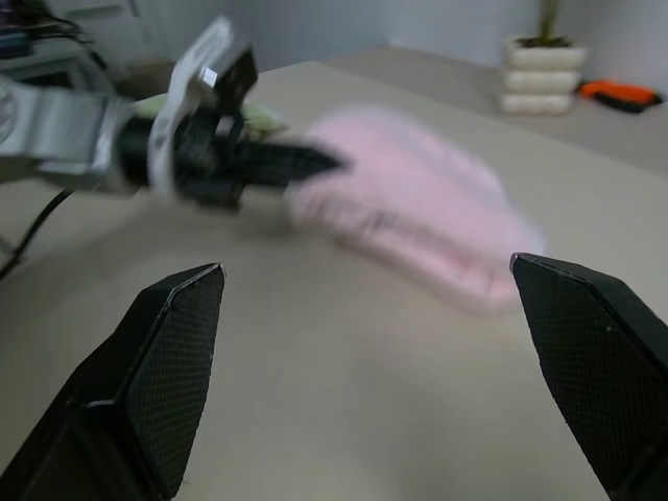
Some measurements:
- Estimate the distance between the camera and the spot at pixel <446, 224>. I need it in millimeters.
- 260 millimeters.
- Estimate how far from the lens the spot at pixel <192, 172> is. I need it in millimeters.
- 261 millimeters.
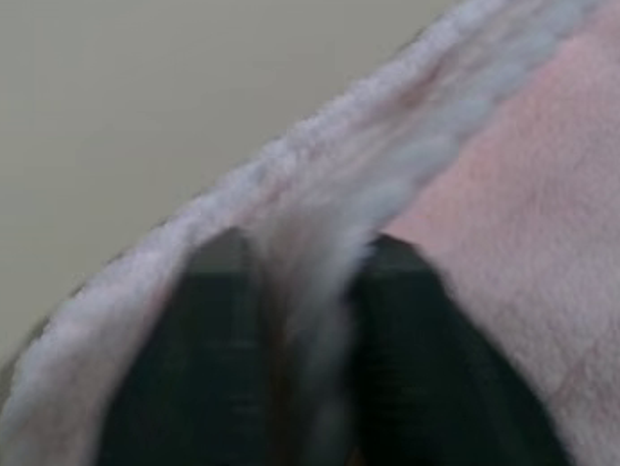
- Estimate the distance between the camera and the spot at pixel <558, 124>. I need it in millimeters.
- 123 millimeters.
- Estimate how far from the lens the spot at pixel <230, 346> is. I need it in millimeters.
- 67 millimeters.
